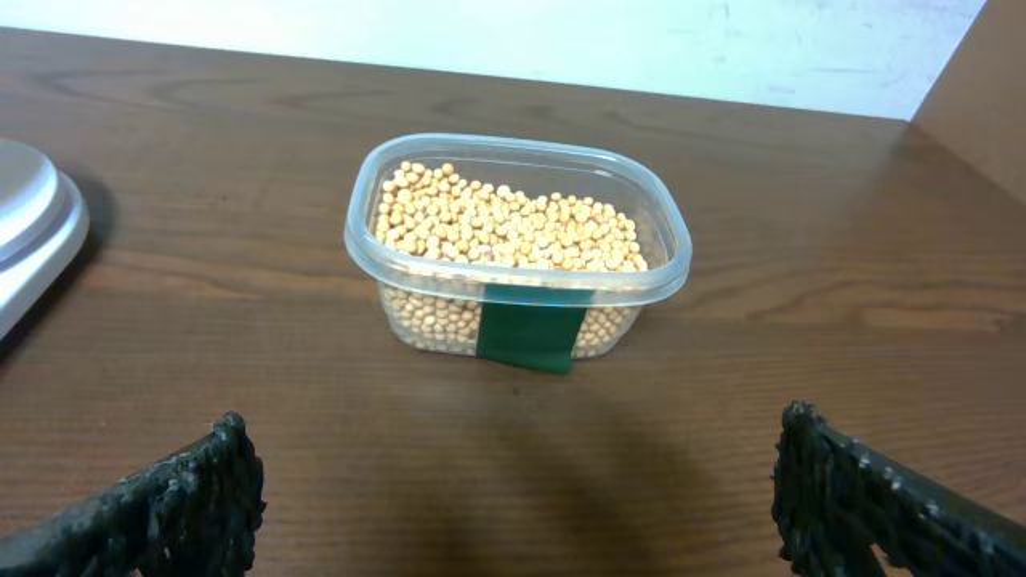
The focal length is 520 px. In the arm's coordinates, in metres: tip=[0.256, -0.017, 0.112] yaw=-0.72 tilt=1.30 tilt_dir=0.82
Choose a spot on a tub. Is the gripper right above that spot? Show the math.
Tub: at (521, 321)
Where the gripper would land: below the image
Offset right in the image ≈ 0.014 m
Offset up in the image ≈ 0.120 m
Image right, in the arm's axes = (cos(yaw), sin(yaw)) = (cos(-0.72), sin(-0.72)) = (0.752, -0.659)
Image up, in the arm's axes = (-sin(yaw), cos(yaw)) = (0.659, 0.752)
Move = offset right × image right + offset up × image up = 0.014 × (0.752, -0.659) + 0.120 × (0.659, 0.752) = (0.090, 0.081) m
New position = tip + move = (0.256, -0.017) + (0.090, 0.081) = (0.346, 0.064) m
Length of the move = √(0.090² + 0.081²) = 0.121 m
Lined up (within 0.02 m)? 0.121 ≥ 0.02, so no
